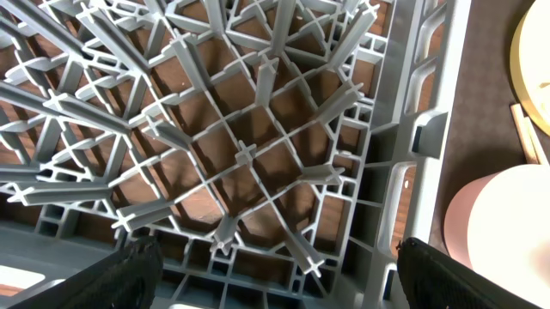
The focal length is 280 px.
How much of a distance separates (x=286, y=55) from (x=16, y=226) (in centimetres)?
26.5

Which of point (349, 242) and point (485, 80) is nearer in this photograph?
point (349, 242)

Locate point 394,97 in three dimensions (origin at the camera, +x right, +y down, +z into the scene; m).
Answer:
(0.092, -0.046, 0.220)

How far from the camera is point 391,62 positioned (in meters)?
0.239

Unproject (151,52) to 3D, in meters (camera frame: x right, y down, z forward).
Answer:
(-0.110, -0.090, 0.244)

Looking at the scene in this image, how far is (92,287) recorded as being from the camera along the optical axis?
6.4 cm

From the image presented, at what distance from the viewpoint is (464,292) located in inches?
2.46

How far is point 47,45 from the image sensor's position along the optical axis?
24.5 cm

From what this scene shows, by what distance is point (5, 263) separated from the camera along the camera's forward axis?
0.167m

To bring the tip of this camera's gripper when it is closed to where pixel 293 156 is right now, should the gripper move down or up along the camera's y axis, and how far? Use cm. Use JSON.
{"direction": "up", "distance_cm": 3.3}

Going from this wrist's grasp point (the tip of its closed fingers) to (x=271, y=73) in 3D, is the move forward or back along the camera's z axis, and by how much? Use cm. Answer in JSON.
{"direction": "forward", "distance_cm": 7.2}

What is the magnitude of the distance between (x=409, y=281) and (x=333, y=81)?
205 mm

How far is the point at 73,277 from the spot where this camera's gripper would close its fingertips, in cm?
5.6

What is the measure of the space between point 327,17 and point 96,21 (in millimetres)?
181

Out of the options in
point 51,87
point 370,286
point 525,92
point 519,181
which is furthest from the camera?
point 525,92

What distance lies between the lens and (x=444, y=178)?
262 millimetres

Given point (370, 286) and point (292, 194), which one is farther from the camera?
point (292, 194)

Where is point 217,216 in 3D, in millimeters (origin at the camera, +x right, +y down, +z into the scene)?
(-52, 54, 243)

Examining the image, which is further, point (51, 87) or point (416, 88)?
point (51, 87)

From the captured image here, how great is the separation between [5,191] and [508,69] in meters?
0.456

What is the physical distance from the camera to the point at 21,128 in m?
0.224

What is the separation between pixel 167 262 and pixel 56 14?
230 millimetres

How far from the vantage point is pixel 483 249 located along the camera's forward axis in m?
0.209

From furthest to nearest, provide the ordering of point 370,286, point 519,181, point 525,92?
1. point 525,92
2. point 519,181
3. point 370,286

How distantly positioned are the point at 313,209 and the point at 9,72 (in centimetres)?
27.0

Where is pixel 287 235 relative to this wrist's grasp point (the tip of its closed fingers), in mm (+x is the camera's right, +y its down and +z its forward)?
(10, 34, 141)

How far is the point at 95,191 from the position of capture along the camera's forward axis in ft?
0.690
